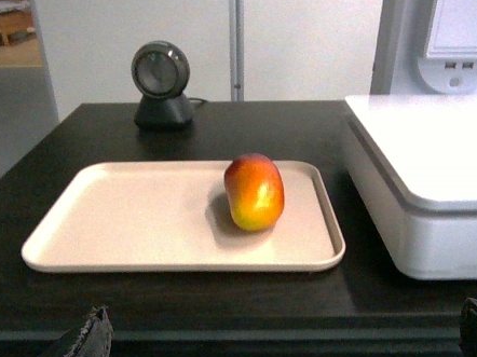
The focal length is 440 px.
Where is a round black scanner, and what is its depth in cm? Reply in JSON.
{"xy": [160, 83], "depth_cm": 69.7}
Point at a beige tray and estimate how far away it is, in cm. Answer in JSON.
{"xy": [137, 229], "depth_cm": 45.3}
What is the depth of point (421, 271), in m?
0.35
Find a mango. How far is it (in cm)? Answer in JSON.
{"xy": [255, 192], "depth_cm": 42.1}
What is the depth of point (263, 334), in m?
0.35
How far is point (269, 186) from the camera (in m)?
0.43
